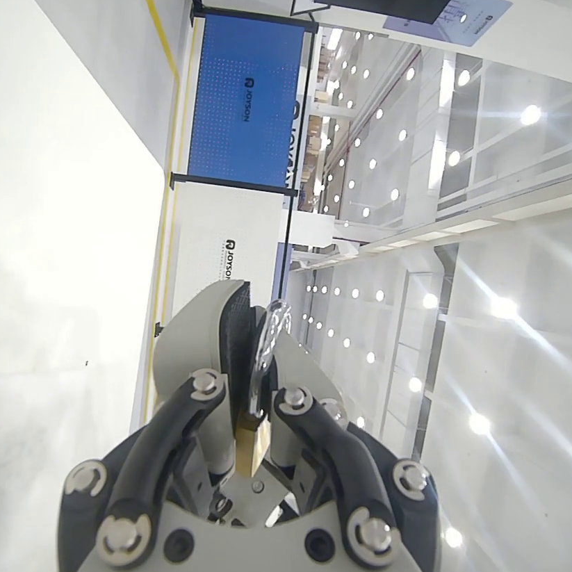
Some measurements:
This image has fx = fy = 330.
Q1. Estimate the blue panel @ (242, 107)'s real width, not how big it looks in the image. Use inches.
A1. My estimate is 35.1 inches.

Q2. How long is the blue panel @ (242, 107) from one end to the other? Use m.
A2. I make the blue panel @ (242, 107) about 1.409 metres.

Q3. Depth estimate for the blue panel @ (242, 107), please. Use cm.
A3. I'd estimate 299.0 centimetres.

